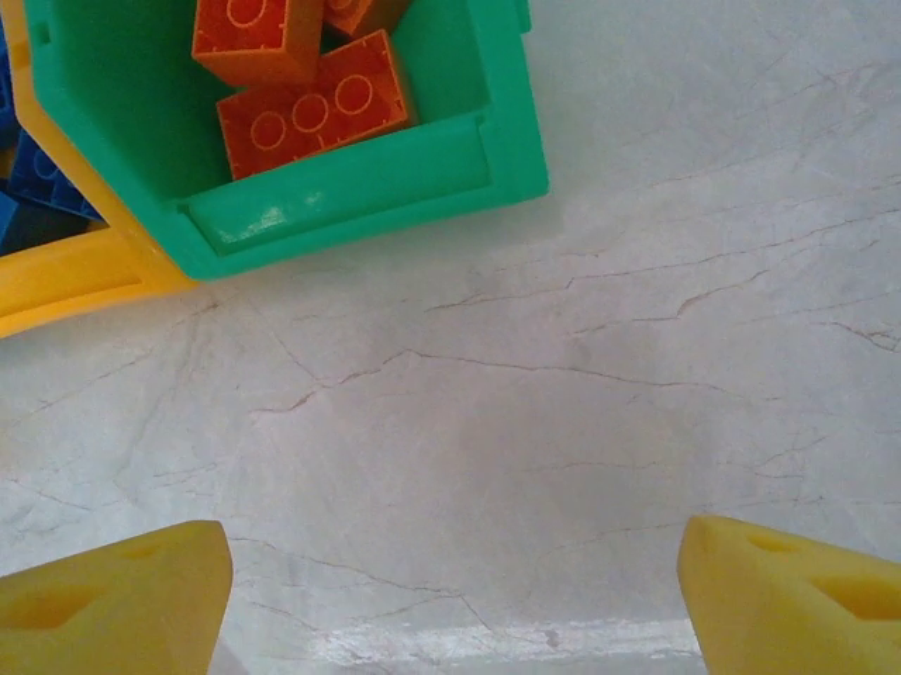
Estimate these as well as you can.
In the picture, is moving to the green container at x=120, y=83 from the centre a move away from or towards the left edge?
towards
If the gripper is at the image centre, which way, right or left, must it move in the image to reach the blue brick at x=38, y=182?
left
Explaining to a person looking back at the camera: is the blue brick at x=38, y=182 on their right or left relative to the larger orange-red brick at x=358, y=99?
right
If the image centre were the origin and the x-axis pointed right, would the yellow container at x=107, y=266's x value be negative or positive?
negative
